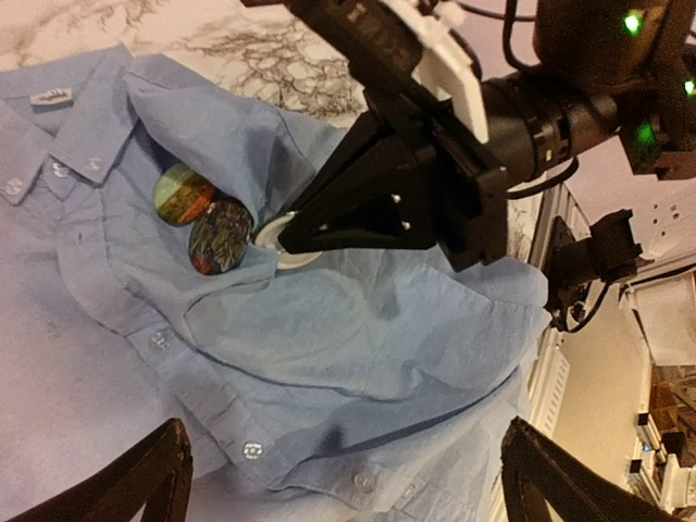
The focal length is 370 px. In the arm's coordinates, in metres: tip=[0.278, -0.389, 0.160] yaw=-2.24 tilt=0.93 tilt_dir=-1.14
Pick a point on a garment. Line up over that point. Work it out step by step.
Garment: at (346, 386)
Going straight down, the gripper lands at: (229, 413)
Error right in the picture: about 0.072 m
Error up in the picture: about 0.020 m
Picture right, in the arm's axes = (cos(yaw), sin(yaw)) = (cos(-2.24), sin(-2.24)) = (-0.620, -0.784)
Picture up, in the arm's axes = (-sin(yaw), cos(yaw)) = (0.784, -0.620)
Move = error right * picture right + error up * picture up = 0.072 * (-0.620, -0.784) + 0.020 * (0.784, -0.620) = (-0.029, -0.069) m
New position = tip + move = (0.278, -0.389) + (-0.029, -0.069) = (0.249, -0.458) m
Distance to move = sqrt((-0.029)^2 + (-0.069)^2) = 0.075 m
Lined up before the move (within 0.02 m)? 0.075 >= 0.02, so no
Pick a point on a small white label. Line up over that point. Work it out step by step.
Small white label: at (54, 97)
Going straight down, the gripper lands at: (229, 413)
Error right in the picture: about -0.164 m
Error up in the picture: about 0.194 m
Picture right, in the arm's axes = (cos(yaw), sin(yaw)) = (cos(-2.24), sin(-2.24)) = (-0.620, -0.784)
Picture up, in the arm's axes = (-sin(yaw), cos(yaw)) = (0.784, -0.620)
Move = error right * picture right + error up * picture up = -0.164 * (-0.620, -0.784) + 0.194 * (0.784, -0.620) = (0.254, 0.008) m
New position = tip + move = (0.278, -0.389) + (0.254, 0.008) = (0.532, -0.381) m
Distance to move = sqrt(0.254^2 + 0.008^2) = 0.254 m
Lined up before the move (within 0.02 m)? 0.254 >= 0.02, so no
